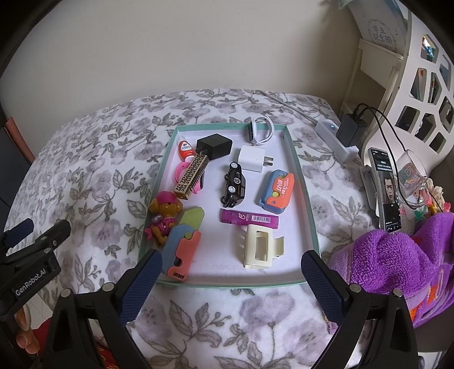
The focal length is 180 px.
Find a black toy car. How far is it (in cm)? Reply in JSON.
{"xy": [235, 187], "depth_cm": 23.9}
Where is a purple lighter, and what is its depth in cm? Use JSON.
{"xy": [240, 218], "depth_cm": 23.7}
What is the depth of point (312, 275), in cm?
8.7
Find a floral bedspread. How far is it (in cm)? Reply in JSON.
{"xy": [93, 174], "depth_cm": 31.3}
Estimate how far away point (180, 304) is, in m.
0.189
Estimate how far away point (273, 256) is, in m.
0.198
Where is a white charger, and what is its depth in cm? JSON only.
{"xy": [252, 159], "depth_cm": 27.3}
